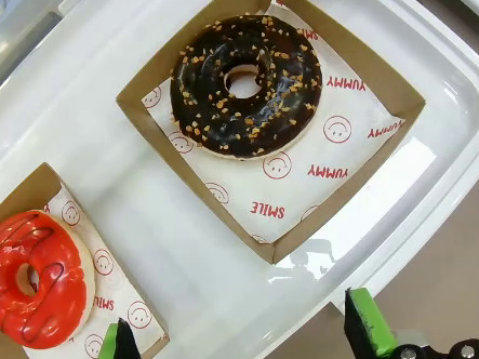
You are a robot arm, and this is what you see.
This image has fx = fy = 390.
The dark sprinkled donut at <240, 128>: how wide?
About 9.1 cm.
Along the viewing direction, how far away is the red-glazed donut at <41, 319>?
About 23.5 cm.
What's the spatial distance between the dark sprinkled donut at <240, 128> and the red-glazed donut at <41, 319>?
About 17.6 cm.
